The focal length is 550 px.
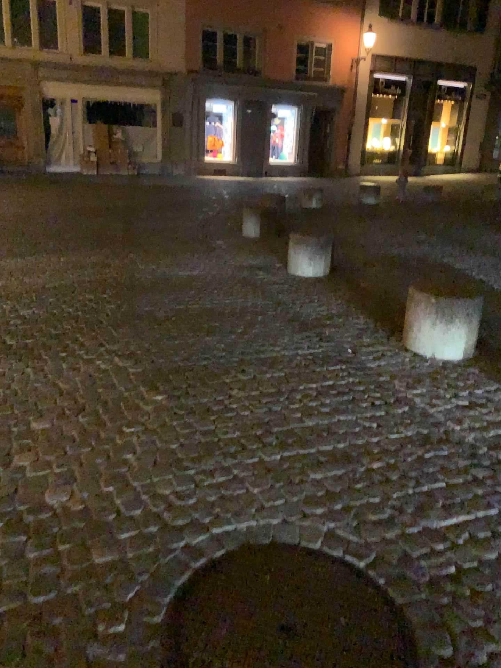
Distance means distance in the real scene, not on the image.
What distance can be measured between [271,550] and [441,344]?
7.47 ft

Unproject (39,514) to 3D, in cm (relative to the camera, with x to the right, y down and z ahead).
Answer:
(-78, 70, 206)

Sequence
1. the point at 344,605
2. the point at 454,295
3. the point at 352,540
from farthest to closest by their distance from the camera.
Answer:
the point at 454,295 → the point at 352,540 → the point at 344,605

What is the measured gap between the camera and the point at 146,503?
6.99 ft

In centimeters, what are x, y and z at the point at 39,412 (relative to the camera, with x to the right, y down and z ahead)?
(-106, 43, 279)

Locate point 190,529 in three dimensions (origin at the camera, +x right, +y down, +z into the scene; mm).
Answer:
(-215, 739, 2010)

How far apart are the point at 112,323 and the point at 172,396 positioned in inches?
49.7

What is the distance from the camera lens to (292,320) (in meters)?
4.33

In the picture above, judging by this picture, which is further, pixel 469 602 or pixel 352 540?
pixel 352 540

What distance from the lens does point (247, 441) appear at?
261 cm

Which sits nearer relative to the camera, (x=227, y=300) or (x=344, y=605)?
(x=344, y=605)

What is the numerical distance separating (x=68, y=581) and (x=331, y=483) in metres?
1.11

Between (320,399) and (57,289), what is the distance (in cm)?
273

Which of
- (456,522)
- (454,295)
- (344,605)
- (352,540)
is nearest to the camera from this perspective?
(344,605)

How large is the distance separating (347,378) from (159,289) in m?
2.18

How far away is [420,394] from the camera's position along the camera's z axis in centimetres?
324

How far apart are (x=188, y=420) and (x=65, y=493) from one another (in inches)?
29.3

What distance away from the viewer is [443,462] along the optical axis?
8.38 feet

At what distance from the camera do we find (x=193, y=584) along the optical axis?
1.77 metres

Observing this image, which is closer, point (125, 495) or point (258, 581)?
point (258, 581)

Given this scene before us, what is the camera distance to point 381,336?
4.13 metres

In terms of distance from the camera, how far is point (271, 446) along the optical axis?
259cm

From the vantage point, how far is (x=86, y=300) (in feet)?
14.8
